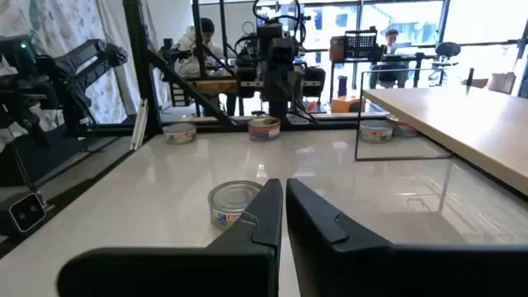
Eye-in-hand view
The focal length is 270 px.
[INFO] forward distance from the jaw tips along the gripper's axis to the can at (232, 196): 24 cm
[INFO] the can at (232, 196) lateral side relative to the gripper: left
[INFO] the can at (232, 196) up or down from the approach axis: down
